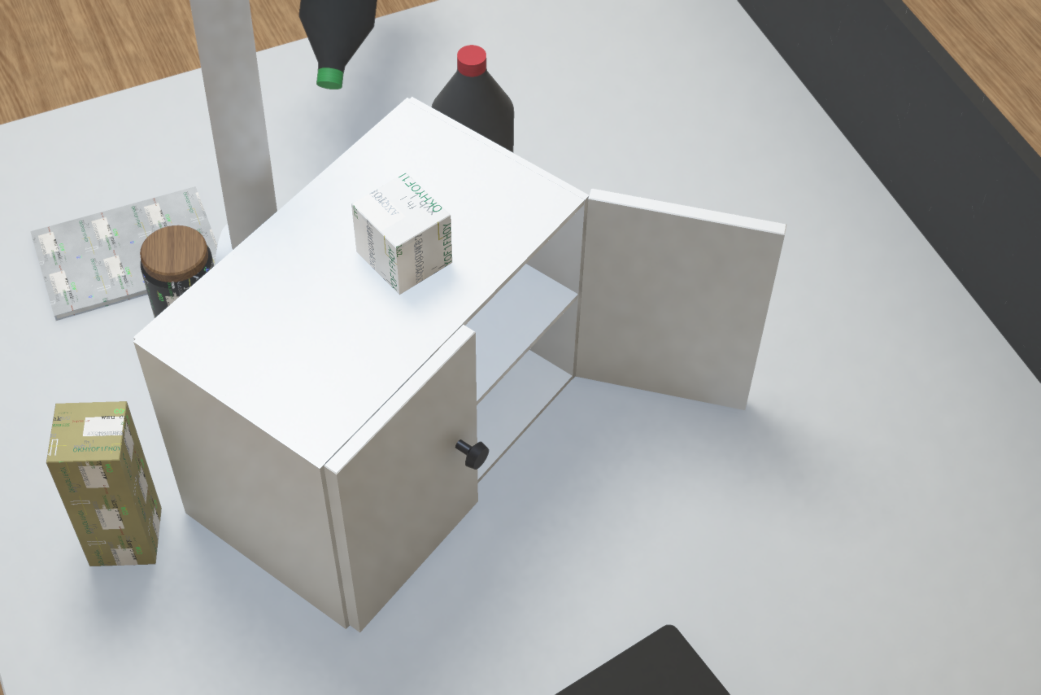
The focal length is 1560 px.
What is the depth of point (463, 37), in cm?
205.8
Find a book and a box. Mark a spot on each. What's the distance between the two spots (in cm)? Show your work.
Book: at (110, 251), depth ≈ 181.6 cm
Box: at (402, 233), depth ≈ 137.5 cm
Offset across the image ≈ 37.3 cm
Depth offset = 181.6 − 137.5 = 44.1 cm
Straight-line distance = √(offset across the image² + depth offset²) = √(37.3² + 44.1²) = 57.8 cm
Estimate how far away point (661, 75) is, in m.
2.02
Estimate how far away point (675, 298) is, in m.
1.58
